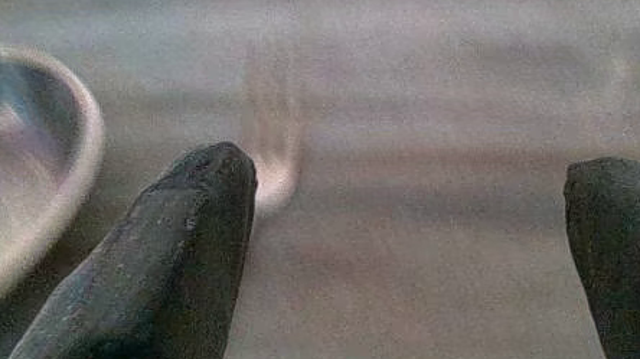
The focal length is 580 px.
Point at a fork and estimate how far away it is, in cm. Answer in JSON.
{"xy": [274, 123], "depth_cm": 19.3}
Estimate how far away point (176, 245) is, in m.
0.066
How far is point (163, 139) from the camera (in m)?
0.188
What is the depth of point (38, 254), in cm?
14.2
